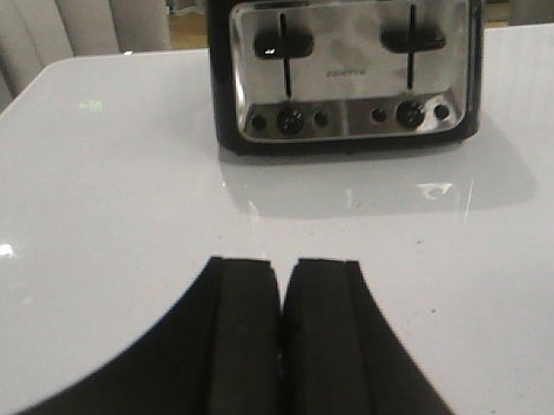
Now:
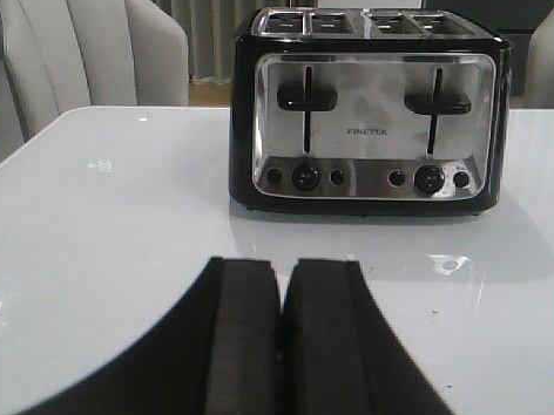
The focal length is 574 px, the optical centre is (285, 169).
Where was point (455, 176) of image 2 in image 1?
[436, 109]
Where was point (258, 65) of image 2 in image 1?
[232, 15]
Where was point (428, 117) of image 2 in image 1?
[405, 54]
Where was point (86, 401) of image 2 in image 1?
on the gripper
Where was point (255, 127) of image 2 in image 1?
[235, 77]
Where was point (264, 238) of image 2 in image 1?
[255, 184]
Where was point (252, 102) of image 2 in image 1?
[230, 53]
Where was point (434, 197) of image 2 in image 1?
[417, 131]
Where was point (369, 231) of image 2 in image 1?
[354, 169]
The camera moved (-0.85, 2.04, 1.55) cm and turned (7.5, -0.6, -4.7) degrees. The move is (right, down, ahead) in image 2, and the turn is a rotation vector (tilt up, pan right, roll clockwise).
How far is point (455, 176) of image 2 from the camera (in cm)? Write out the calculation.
In image 1: (436, 109)
Lens distortion: small
With the camera's turn undone = (436, 109) rotated by (-7.5, 0.6, 4.7) degrees = (443, 197)
Shift in y = 197 − 176 = 21 px
Pixels from centre = 197 − 169 = 28 px
Depth = (focal length × move down − pixels from centre × move ahead) ÷ shift = (574 × 2.04 − 28 × 1.55) ÷ 21 = (1170.96 − 43.4) ÷ 21 = 1127.56 ÷ 21 = 53.7 cm
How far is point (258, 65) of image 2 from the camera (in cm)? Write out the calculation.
In image 1: (232, 15)
Lens distortion: small
With the camera's turn undone = (232, 15) rotated by (-7.5, 0.6, 4.7) degrees = (249, 90)
Shift in y = 90 − 65 = 25 px
Pixels from centre = 90 − 169 = -79 px
Depth = (focal length × move down − pixels from centre × move ahead) ÷ shift = (574 × 2.04 − (-79) × 1.55) ÷ 25 = (1170.96 − (-122.45)) ÷ 25 = 1293.41 ÷ 25 = 51.7 cm
